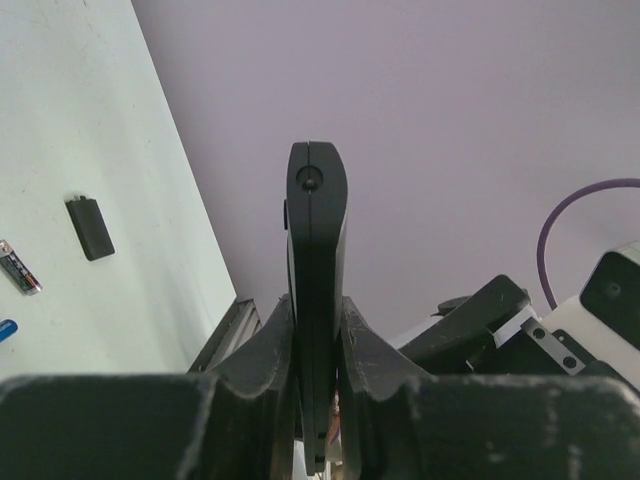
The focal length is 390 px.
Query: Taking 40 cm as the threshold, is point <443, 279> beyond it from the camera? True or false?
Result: true
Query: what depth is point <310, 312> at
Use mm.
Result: about 97 mm
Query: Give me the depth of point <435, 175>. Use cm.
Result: about 74.9 cm
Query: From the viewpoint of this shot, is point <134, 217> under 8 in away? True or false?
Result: false
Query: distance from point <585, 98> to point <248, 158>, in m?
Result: about 0.639 m
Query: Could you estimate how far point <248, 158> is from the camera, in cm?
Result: about 74.8 cm
